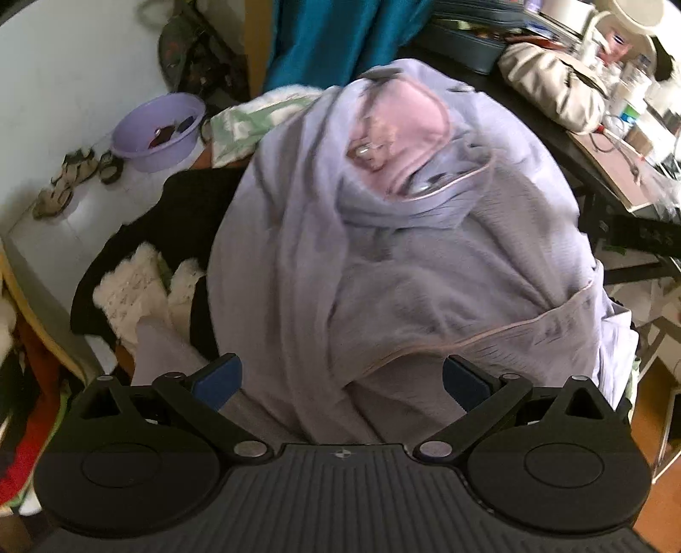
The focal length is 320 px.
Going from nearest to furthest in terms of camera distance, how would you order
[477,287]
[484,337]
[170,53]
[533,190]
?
[484,337] < [477,287] < [533,190] < [170,53]

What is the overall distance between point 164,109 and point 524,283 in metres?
1.61

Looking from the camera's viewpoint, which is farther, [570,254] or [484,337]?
[570,254]

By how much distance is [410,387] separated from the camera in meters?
0.18

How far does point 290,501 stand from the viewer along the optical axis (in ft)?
0.15

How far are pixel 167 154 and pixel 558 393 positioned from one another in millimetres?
1325

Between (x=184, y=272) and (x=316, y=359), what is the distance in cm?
22.7

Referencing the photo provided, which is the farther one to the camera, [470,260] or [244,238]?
[244,238]

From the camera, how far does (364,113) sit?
0.718ft

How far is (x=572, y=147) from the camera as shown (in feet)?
1.27

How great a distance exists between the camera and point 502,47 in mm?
408

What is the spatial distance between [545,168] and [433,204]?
19.4 cm

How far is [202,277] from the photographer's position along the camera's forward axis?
307 millimetres

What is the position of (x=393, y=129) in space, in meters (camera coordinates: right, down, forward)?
(0.039, -0.114, 0.217)

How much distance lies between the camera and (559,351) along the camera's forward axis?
7.87 inches

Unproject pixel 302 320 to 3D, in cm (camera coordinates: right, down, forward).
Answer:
(-2.4, 2.4, 19.2)

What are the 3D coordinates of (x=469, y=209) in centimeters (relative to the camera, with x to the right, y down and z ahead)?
(9.0, -5.0, 20.7)

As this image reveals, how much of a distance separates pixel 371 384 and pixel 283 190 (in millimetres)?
166

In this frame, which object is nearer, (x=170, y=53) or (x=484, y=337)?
(x=484, y=337)

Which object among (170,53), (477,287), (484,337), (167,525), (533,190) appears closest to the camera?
(167,525)

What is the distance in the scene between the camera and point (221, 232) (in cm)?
28.0

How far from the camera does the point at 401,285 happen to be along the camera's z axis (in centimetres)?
18.7

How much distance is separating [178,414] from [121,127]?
1641 millimetres
